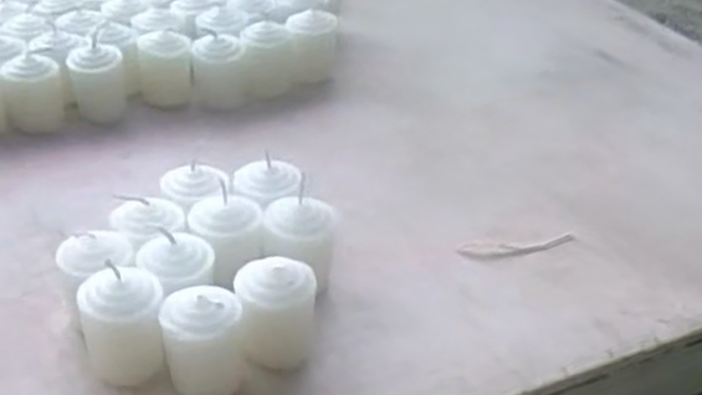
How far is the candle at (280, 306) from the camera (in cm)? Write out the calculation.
Edge pixels: (276, 256), (276, 370)
Actual size ≈ 5.4 cm
Size in the image = 370 - 256 = 114 px
Focal length ≈ 930 px
Distance from the camera = focal length * actual size / size in the image = 930 * 5.4 / 114 = 44.1 cm
